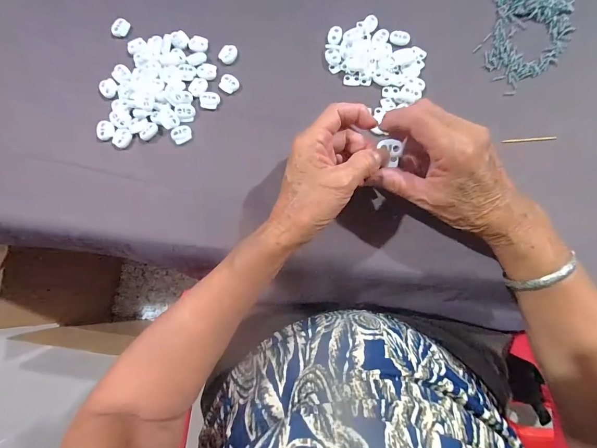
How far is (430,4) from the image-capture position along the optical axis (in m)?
0.577

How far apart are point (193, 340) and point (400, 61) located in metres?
0.354

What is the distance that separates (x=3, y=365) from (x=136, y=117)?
4.786 feet

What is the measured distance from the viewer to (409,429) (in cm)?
21.5

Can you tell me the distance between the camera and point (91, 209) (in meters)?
1.063

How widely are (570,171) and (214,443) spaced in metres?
0.607

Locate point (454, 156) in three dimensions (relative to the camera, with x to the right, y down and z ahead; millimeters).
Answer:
(116, -51, 223)

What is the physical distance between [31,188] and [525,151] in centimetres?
122.5

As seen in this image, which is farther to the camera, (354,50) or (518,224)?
(354,50)

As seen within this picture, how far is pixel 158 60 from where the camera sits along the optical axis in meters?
0.339

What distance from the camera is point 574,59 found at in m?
0.421

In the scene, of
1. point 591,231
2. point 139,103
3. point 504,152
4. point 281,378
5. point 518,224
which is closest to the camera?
point 518,224

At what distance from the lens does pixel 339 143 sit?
0.904ft

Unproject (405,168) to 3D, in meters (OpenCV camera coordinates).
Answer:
(0.101, -0.053, 0.284)

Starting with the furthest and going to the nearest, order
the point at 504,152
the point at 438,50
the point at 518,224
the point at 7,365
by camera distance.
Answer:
1. the point at 7,365
2. the point at 438,50
3. the point at 504,152
4. the point at 518,224

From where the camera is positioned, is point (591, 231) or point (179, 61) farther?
point (591, 231)

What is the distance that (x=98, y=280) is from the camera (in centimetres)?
74.9

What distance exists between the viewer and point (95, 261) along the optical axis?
74.2 cm

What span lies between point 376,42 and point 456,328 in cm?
35.5

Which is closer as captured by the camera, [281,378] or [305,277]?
[281,378]

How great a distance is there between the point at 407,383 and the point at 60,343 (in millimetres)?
752

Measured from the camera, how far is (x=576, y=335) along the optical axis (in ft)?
0.787

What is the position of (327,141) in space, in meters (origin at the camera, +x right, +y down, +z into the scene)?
(0.025, -0.070, 0.255)
